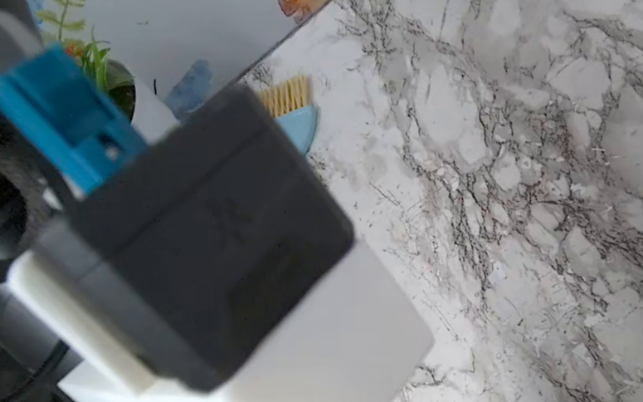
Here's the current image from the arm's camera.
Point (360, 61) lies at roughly 583 mm from the camera.
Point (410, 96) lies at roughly 533 mm from the camera.
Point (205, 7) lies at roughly 677 mm from the camera.
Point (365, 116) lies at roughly 550 mm from the camera.
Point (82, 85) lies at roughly 99 mm from the camera.
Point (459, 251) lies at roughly 442 mm from the camera.
